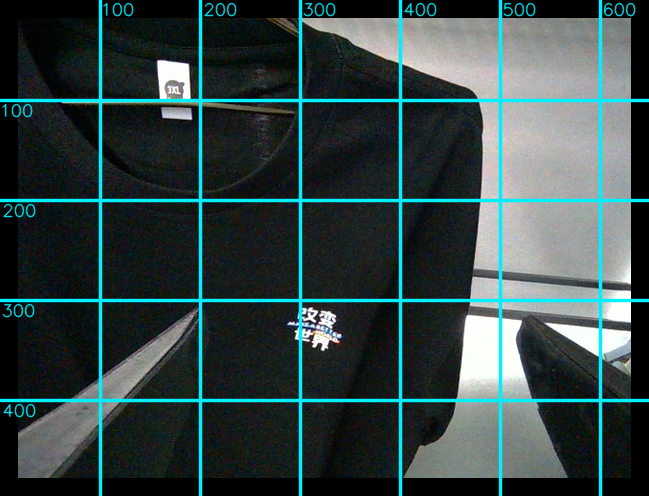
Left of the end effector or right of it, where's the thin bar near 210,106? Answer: left
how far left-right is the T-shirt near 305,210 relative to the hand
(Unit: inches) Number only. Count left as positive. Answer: 0.9
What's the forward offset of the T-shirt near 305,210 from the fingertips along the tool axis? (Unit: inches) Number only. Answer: 6.0
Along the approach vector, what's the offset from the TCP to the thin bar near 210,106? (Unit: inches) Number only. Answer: 6.5
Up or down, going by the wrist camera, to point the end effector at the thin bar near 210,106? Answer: up
